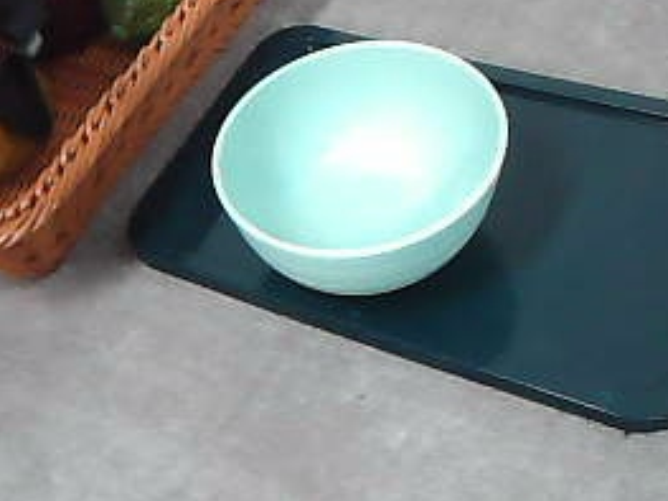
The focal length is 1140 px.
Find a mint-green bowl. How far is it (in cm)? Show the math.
Position in the image: (354, 169)
Opposite edges: (252, 248), (481, 75)
Apparent size = sqrt((481 - 252)^2 + (248 - 75)^2) = 287 px
True size ≈ 11.9 cm
Depth = focal length * true size / apparent size = 1140 * 11.9 / 287 = 47.3 cm
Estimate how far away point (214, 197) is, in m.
0.545
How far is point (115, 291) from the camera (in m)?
0.530
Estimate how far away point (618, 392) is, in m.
0.438
